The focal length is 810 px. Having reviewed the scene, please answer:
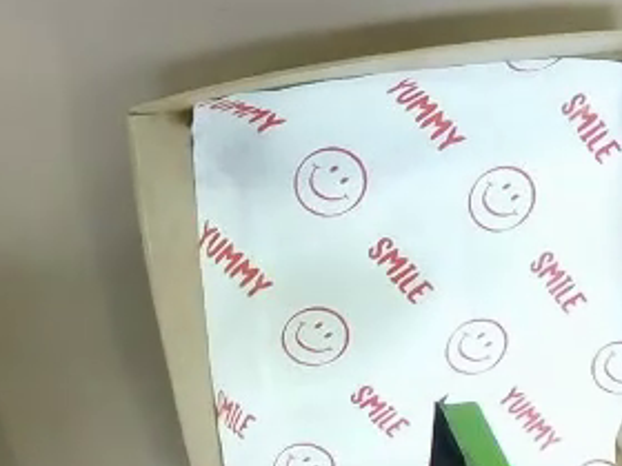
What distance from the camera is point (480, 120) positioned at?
0.194 m

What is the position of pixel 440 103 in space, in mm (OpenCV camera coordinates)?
(32, -31, 192)

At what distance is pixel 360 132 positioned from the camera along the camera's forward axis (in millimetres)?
196

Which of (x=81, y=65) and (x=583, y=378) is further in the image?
(x=583, y=378)

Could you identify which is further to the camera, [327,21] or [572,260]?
[572,260]

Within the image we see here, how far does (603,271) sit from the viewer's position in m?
0.210

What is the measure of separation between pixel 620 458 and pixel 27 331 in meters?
0.179

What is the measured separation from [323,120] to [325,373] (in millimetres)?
72

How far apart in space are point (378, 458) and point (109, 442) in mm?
80

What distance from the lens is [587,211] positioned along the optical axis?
0.668ft

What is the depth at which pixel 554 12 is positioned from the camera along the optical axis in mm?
192

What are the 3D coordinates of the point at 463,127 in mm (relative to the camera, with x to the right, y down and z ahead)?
(38, -25, 195)

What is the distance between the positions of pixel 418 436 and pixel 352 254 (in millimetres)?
63

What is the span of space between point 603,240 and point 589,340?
0.102ft

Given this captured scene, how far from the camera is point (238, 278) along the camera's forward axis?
0.210 meters

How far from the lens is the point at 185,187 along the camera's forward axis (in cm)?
19.5

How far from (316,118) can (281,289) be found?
4.7 centimetres

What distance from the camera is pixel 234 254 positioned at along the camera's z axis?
0.207 m

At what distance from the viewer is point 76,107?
0.621ft

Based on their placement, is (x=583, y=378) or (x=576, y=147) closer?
(x=576, y=147)

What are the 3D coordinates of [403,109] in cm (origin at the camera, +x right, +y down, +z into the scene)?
(2.3, -3.0, 19.3)
